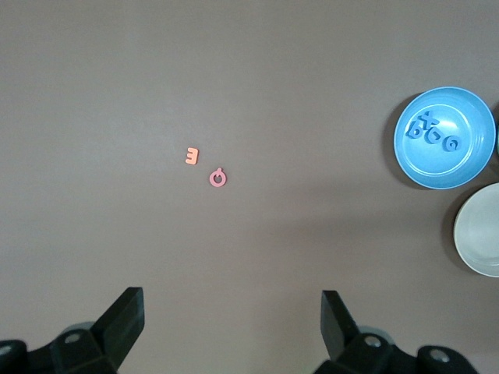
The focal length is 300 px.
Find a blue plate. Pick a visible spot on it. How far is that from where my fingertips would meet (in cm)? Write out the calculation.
Where the fingertips would meet: at (232, 304), depth ~ 16.4 cm
Blue plate: at (444, 139), depth ~ 60.3 cm
Ahead = object depth - fingertip depth = 60.3 - 16.4 = 43.9 cm
Right of the fingertips ~ 39.8 cm
Down from the fingertips ~ -16.4 cm
Straight-line distance = sqrt(ahead**2 + right**2 + down**2) = sqrt(43.9**2 + 39.8**2 + (-16.4)**2) = 61.5 cm
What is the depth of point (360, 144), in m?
0.61
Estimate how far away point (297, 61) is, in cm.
59.5
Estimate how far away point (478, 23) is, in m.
0.58
